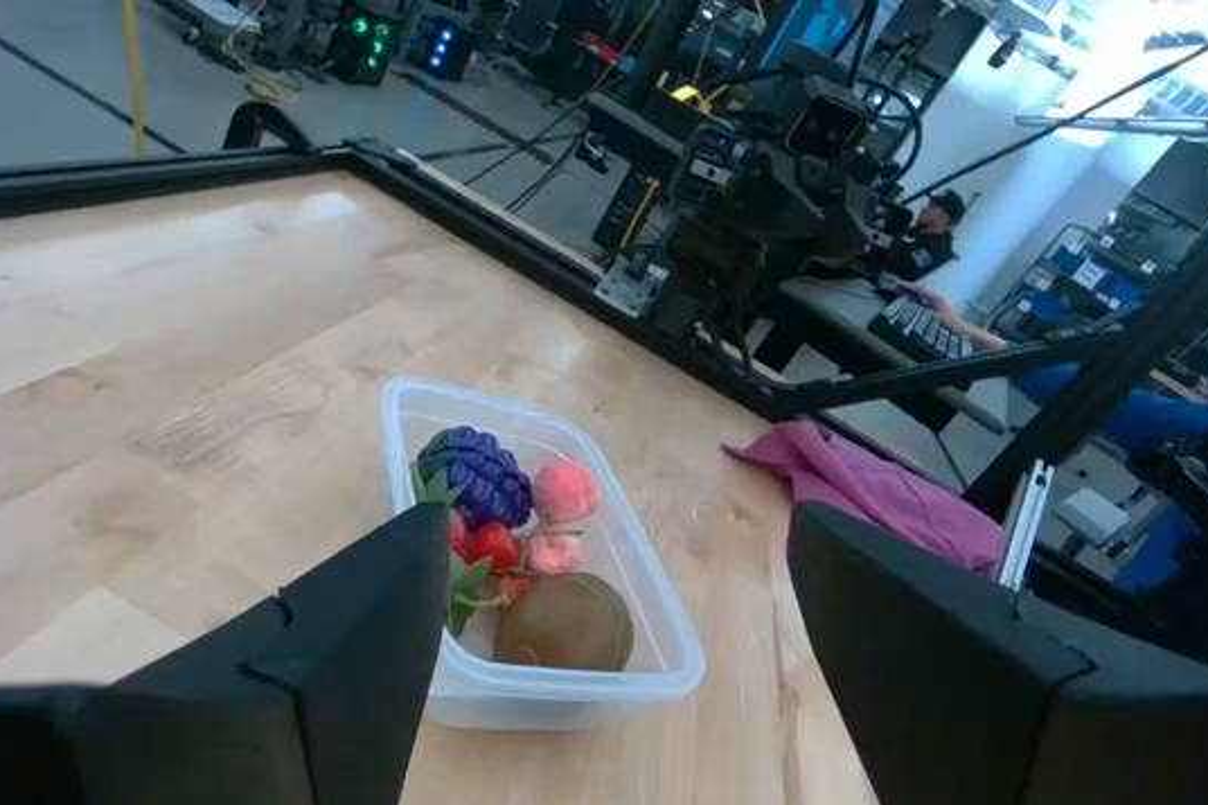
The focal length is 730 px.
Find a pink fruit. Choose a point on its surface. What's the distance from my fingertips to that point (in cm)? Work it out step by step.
Where the fingertips would meet: pixel (627, 540), depth ~ 11.0 cm
Pink fruit: pixel (566, 492), depth ~ 35.2 cm
Forward = object depth - fingertip depth = 35.2 - 11.0 = 24.2 cm
Right of the fingertips ~ -0.7 cm
Down from the fingertips ~ 1.9 cm
Total distance = sqrt(forward**2 + right**2 + down**2) = sqrt(24.2**2 + (-0.7)**2 + 1.9**2) = 24.3 cm
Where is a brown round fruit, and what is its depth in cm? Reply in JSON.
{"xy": [566, 630], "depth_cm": 27.5}
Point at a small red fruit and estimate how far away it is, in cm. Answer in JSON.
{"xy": [492, 544], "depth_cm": 33.1}
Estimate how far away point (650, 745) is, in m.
0.311
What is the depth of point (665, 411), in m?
0.618
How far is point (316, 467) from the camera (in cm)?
35.2
